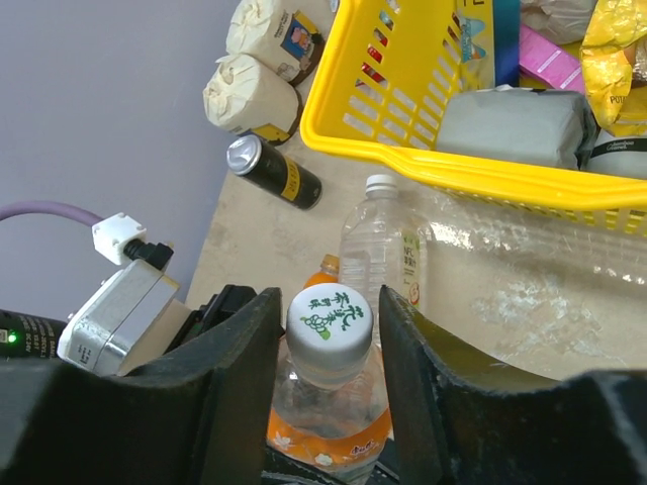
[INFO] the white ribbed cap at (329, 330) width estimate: 3 cm
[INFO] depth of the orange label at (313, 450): 17 cm
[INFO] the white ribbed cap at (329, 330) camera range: 13 cm
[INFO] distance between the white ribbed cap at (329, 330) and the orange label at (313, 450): 7 cm
